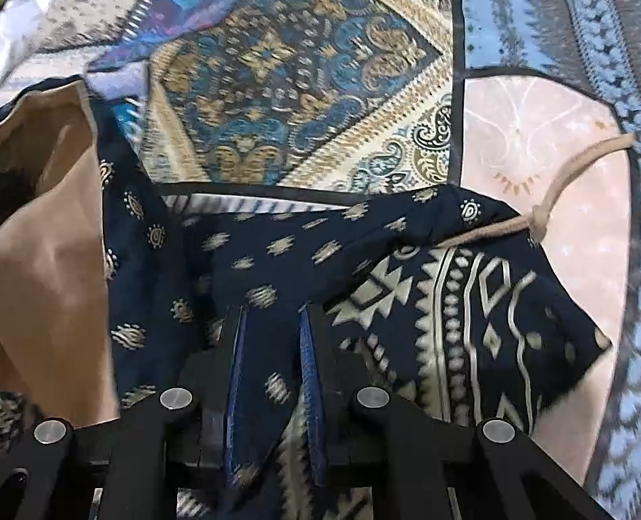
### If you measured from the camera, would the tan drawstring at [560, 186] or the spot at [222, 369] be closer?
the spot at [222, 369]

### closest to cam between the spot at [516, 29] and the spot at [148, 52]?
the spot at [516, 29]

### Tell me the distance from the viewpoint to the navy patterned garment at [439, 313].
about 16.3 cm

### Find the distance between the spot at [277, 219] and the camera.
about 19.9 cm

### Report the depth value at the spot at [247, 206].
about 23.3 cm

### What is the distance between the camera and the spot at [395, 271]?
about 17.3 cm

